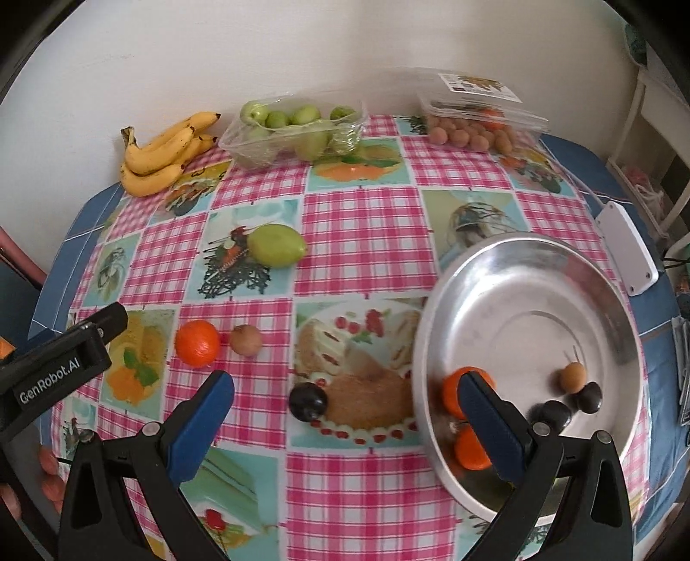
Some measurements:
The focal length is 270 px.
1. What is the direct line distance between the spot at pixel (139,276) and the small brown fruit at (246,341) in cm? (Use 'skip' if it's out of view.)
21.1
2. Work out how far the spot at pixel (556,235) is from the spot at pixel (141,422). In cm, please.
48.2
3. what is distance of the spot at pixel (500,283) to the camera
In cm, please.
20.1
4. Need depth of the metal bowl at (539,319) from the camera. In cm, please. (Use 'skip' if it's out of view.)
18.6
